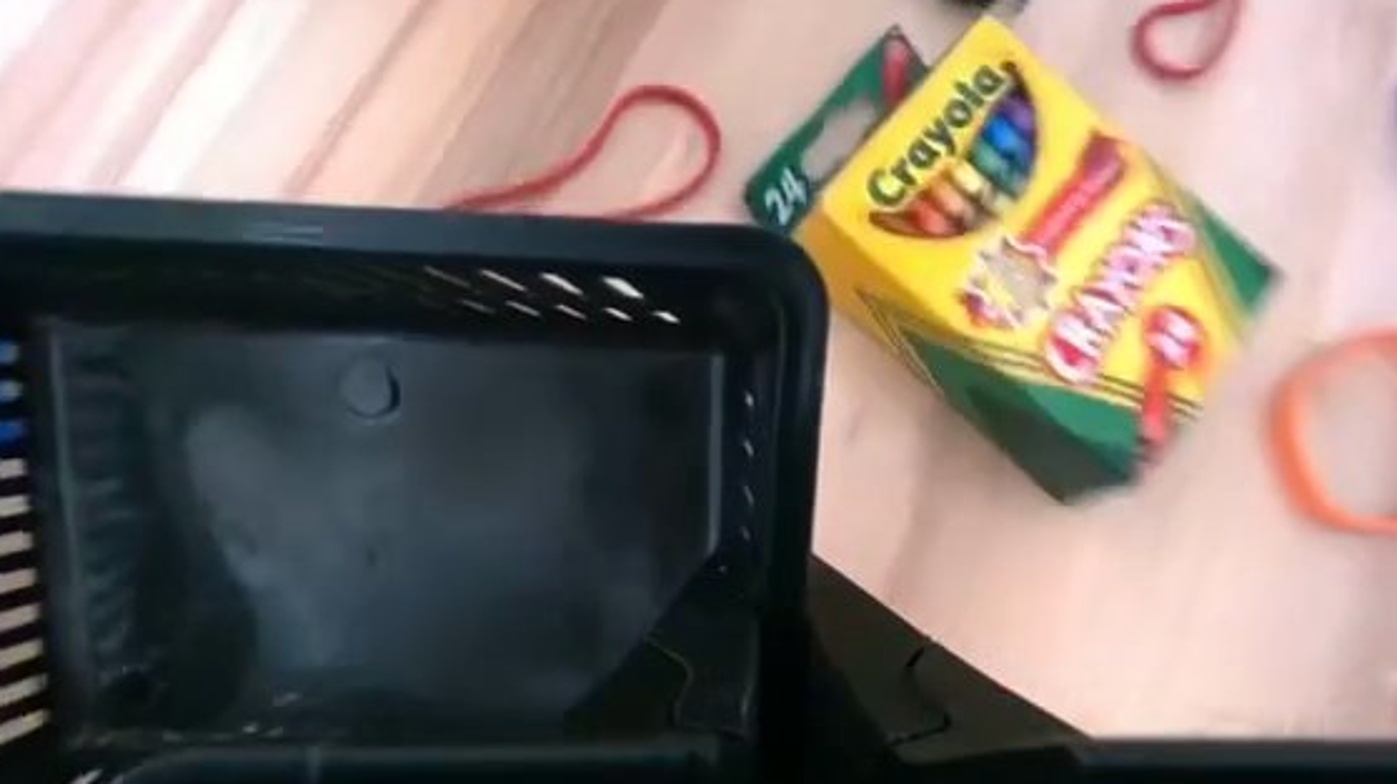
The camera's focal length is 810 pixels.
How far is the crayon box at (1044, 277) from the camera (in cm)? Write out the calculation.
Actual span ≈ 9.7 cm
Edge pixels: (877, 129), (1196, 411)
Apparent span = √((1196 - 877)² + (411 - 129)²) = 426 px
Depth = focal length · actual span / apparent span = 810 · 9.7 / 426 = 18.4 cm
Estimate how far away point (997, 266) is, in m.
0.183
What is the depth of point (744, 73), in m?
0.213
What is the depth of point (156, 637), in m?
0.154
